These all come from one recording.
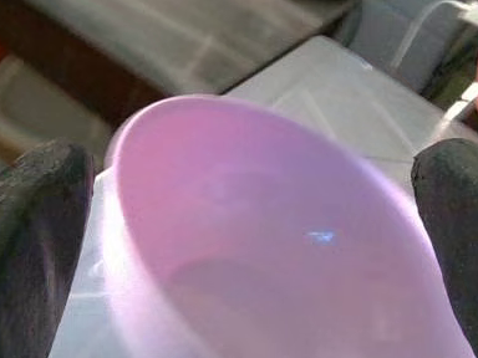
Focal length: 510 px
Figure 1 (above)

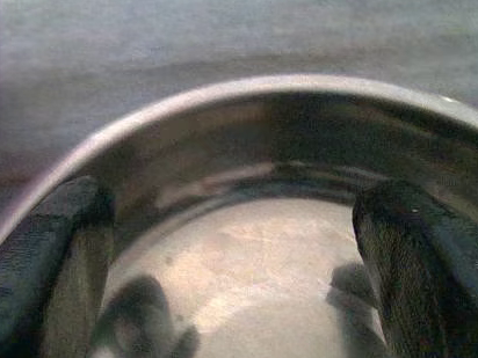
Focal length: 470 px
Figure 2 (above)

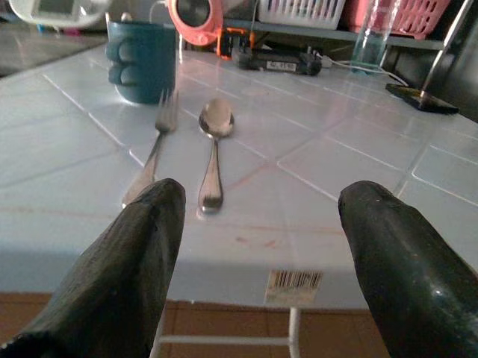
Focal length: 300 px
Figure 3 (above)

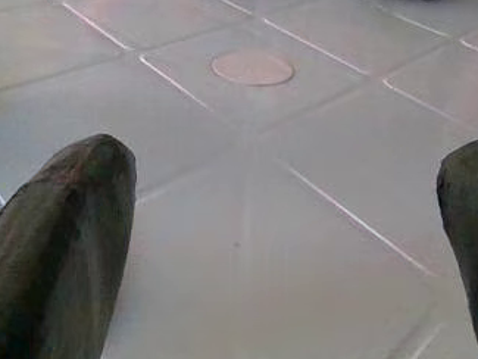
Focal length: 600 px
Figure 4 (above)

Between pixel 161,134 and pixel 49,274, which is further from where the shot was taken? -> pixel 161,134
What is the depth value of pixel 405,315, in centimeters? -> approx. 16.9 cm
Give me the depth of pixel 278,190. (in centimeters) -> approx. 21.5 cm
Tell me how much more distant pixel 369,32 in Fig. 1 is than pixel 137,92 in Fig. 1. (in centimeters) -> approx. 48.9 cm
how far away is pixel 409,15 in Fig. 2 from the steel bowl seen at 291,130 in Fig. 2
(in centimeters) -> approx. 5.8 cm
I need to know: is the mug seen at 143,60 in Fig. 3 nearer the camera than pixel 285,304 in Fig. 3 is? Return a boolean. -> false
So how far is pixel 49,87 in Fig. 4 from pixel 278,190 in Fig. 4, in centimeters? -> approx. 12.5 cm
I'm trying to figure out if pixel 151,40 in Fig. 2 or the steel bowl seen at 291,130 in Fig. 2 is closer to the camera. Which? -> the steel bowl seen at 291,130 in Fig. 2
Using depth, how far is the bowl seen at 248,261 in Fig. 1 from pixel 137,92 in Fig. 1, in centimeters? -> approx. 21.3 cm
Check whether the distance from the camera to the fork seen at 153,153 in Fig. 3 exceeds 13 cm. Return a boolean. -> true
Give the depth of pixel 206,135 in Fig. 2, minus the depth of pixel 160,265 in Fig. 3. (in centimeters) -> 4.8 cm
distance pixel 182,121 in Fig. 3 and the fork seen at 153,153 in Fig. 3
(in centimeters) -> approx. 7.9 cm
